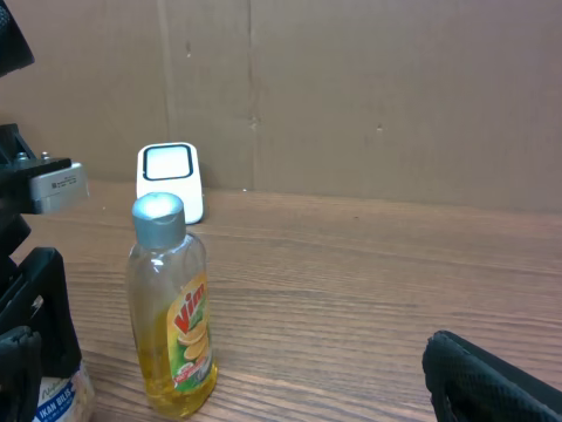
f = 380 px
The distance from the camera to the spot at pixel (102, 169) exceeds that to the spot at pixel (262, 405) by 409 mm.
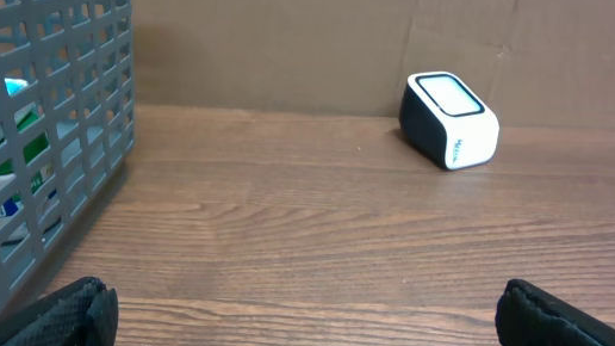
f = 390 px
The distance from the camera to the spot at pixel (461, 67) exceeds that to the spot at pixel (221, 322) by 314 mm.
